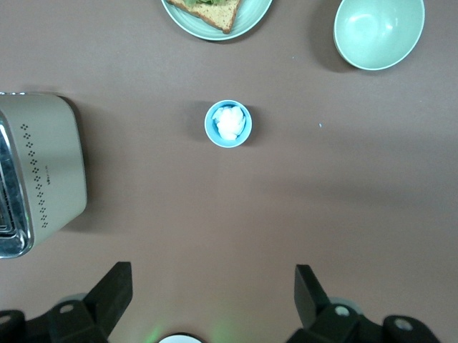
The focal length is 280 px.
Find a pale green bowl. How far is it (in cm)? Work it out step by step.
Location: (378, 32)
Endpoints: (333, 35), (421, 35)
Size in the image = 421 - 333 = 88 px
Actual size ≈ 13.2 cm
Depth = focal length * actual size / size in the image = 280 * 13.2 / 88 = 42.0 cm
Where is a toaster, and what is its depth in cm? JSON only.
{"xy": [39, 171], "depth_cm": 43.2}
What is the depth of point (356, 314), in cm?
10.3
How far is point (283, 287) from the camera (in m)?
0.629
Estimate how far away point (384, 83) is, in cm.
50.0
